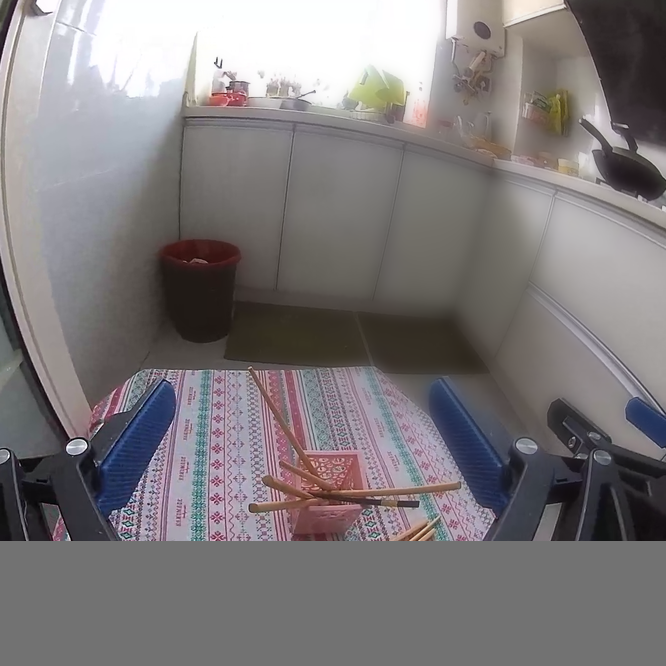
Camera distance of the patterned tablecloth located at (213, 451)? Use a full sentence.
From the viewpoint of this photo, the patterned tablecloth located at (213, 451) is 14.5 inches away.
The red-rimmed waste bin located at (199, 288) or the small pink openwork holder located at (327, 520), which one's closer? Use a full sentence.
Of the small pink openwork holder located at (327, 520) and the red-rimmed waste bin located at (199, 288), nearest the camera position is the small pink openwork holder.
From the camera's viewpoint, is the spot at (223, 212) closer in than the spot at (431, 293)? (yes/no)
Yes.
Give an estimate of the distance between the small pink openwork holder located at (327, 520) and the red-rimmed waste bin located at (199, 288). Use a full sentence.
From the small pink openwork holder located at (327, 520) to the red-rimmed waste bin located at (199, 288) it is 31.0 inches.
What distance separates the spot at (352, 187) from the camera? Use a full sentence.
Looking through the camera, the spot at (352, 187) is about 43.8 inches away.
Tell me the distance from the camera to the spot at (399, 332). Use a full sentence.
As far as I can tell, the spot at (399, 332) is 49.8 inches from the camera.
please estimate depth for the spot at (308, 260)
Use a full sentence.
The spot at (308, 260) has a depth from the camera of 47.6 inches.
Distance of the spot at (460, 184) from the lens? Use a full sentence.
From the viewpoint of this photo, the spot at (460, 184) is 45.1 inches away.
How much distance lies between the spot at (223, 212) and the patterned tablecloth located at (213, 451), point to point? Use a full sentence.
The distance of the spot at (223, 212) from the patterned tablecloth located at (213, 451) is about 35.1 inches.
